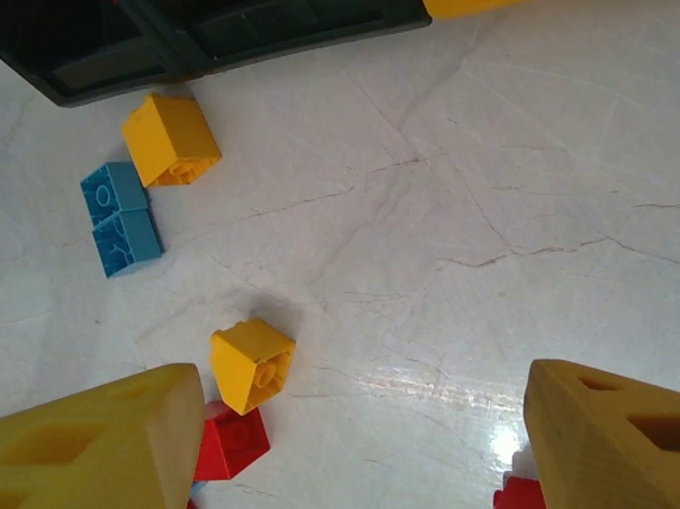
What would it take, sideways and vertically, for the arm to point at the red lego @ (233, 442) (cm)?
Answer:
6.5 cm left, 16.3 cm down
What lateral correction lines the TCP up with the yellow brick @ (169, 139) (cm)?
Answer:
9.7 cm left
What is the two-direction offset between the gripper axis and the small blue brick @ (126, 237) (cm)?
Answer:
13.6 cm left, 8.2 cm down
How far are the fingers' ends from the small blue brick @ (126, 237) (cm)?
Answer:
around 24.8 cm
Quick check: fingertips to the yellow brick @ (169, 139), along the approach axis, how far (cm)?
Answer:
around 18.1 cm
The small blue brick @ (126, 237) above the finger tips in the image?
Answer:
yes
